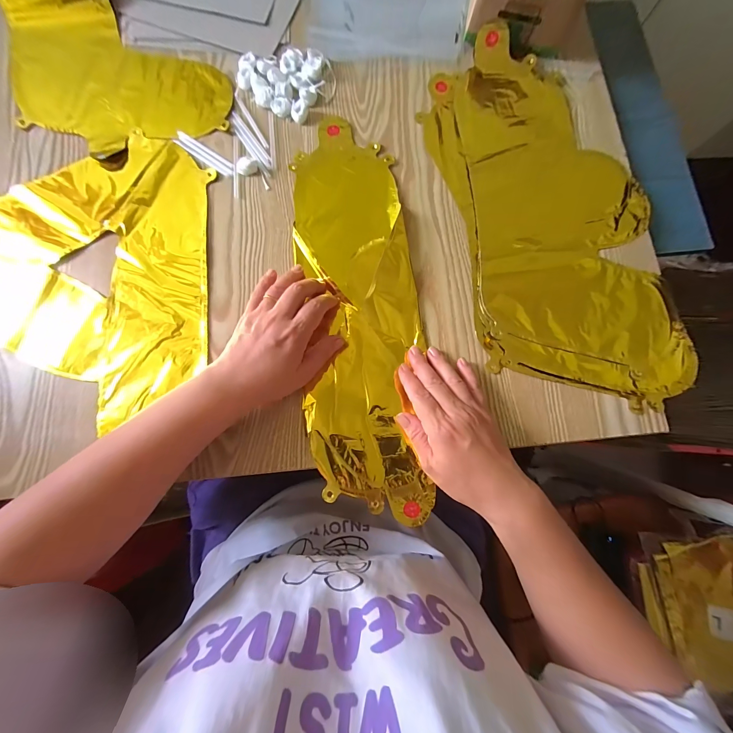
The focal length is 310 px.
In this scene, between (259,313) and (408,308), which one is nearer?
(259,313)

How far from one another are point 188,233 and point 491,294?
349 millimetres

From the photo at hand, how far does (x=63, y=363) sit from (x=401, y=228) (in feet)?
1.265

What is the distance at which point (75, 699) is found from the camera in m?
0.183

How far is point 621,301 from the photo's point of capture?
14.00 inches

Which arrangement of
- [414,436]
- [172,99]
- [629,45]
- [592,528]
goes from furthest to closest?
[592,528] → [629,45] → [172,99] → [414,436]

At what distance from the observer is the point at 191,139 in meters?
0.385

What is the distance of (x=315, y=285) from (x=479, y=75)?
14.58 inches

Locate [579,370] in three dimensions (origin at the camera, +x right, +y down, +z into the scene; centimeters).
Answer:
(22.7, 0.4, 33.4)

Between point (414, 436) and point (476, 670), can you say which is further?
point (414, 436)

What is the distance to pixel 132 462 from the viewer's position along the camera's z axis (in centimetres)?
23.1

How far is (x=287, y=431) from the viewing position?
0.319 metres

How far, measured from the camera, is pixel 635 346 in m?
0.345

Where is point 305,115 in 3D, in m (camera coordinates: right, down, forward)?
(-0.076, -0.310, 0.387)

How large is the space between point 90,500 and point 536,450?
121.9cm

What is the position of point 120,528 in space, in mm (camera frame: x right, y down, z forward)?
(-189, 125, 242)

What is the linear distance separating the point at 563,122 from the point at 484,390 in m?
0.364

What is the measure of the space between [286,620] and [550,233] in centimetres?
45.2

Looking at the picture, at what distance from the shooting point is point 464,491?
0.879 feet

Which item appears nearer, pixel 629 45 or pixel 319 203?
pixel 319 203

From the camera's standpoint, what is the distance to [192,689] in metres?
0.173

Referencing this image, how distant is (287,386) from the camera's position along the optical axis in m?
0.291

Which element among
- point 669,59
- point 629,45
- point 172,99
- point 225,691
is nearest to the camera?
point 225,691
